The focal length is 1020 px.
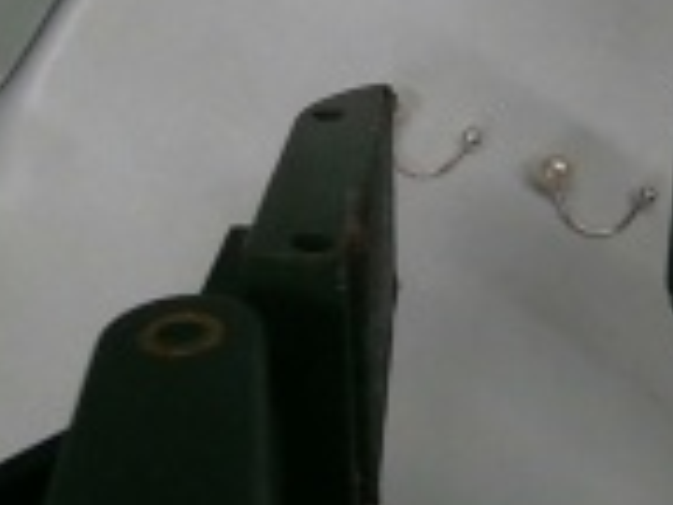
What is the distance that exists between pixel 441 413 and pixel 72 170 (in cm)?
6.0

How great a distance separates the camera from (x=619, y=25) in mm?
135

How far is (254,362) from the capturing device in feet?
0.23

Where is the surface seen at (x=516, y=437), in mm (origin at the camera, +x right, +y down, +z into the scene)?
(25, 25, 139)

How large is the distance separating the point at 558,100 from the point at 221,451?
8.9 centimetres

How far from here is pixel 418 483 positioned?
14.1 centimetres

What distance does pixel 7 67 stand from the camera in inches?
5.52

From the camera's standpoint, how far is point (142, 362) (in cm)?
7.1

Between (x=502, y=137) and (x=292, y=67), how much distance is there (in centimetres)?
3.1

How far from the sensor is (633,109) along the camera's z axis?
0.14 meters

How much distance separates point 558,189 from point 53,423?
0.07m

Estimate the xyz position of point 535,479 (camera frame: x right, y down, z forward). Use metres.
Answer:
(0.027, 0.030, 0.139)

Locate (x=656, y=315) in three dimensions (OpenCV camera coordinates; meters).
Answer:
(0.044, 0.009, 0.136)

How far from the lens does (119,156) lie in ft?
0.47

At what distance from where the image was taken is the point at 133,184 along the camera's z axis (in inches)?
5.63

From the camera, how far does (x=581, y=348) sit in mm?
138
